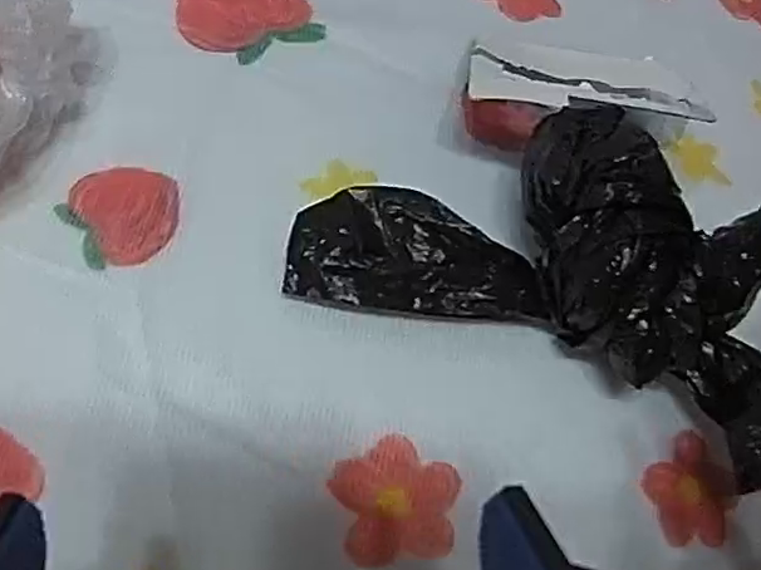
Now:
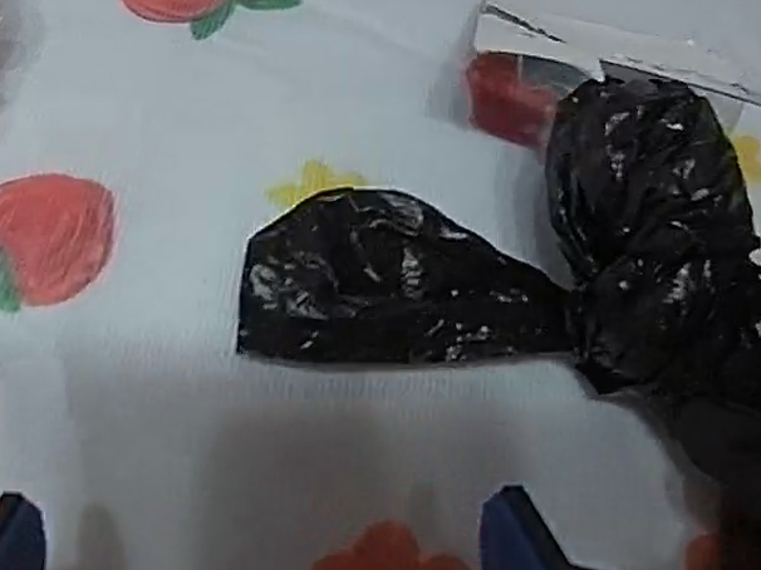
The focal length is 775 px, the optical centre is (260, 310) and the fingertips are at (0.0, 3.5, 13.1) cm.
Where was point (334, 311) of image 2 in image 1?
[358, 265]
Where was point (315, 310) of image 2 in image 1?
[344, 263]
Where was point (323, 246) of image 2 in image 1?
[351, 223]
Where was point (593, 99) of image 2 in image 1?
[562, 125]
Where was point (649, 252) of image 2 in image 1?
[608, 242]
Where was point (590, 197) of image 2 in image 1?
[561, 198]
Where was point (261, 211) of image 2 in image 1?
[298, 199]
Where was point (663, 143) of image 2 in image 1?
[619, 160]
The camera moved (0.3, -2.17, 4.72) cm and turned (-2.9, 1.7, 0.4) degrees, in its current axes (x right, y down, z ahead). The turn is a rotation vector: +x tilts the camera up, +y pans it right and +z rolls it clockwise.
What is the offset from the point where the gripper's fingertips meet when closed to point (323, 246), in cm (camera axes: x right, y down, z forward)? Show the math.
In image 1: (351, 223)
Lens distortion: small
With the camera's turn undone = (351, 223) rotated by (2.9, -1.7, -0.4) degrees = (328, 183)
Parallax in y = 183 - 246 = -63 px
Pixels from centre = 183 - 310 = -127 px
Depth = (focal length * move down - pixels from centre * move ahead) / parallax = (775 * (-2.17) - (-127) * 4.72) / (-63) = (-1681.75 - (-599.44)) / (-63) = -1082.31 / (-63) = 17.2 cm
Right of the camera = (x - centre x) * depth / focal length = (323 - 260) * 17.2 / 775 = 1.4 cm
Down from the camera = (y - centre y) * depth / focal length = (246 - 310) * 17.2 / 775 = -1.4 cm
Offset = (right, down, depth) - fingertips = (1.4, -1.4, 17.2) - (0.0, 3.5, 13.1) = (1.4, -4.9, 4.1) cm
Between the fingers? no
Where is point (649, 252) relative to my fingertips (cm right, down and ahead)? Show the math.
In image 1: (608, 242)
Lens distortion: too large to triangulate
Estimated depth: about 14.3 cm
Right of the camera: about 7.9 cm
Down from the camera: about -1.2 cm
Offset = (right, down, depth) - fingertips = (7.9, -1.2, 14.3) - (0.0, 3.5, 13.1) = (7.9, -4.7, 1.2) cm
Between the fingers? no
